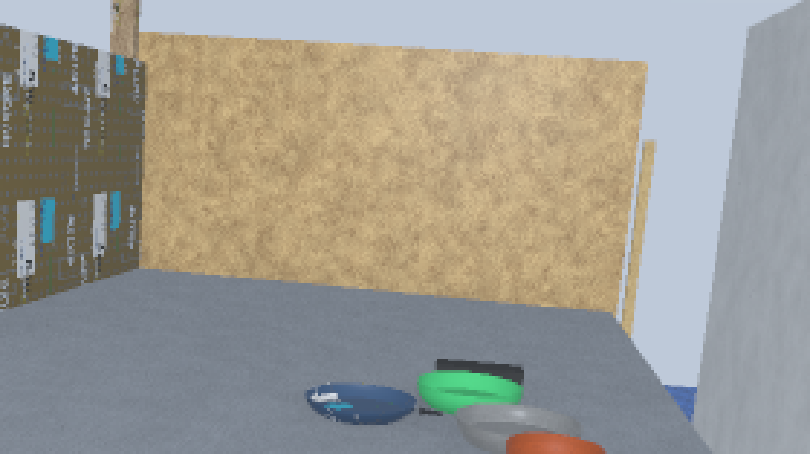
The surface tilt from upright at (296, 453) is 90 deg.
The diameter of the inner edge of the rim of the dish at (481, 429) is 13.3 centimeters.
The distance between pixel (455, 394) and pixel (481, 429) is 12.9 centimeters.
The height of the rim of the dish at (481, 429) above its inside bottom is 2.0 centimeters.
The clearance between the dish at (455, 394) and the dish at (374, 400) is 2.3 centimeters.
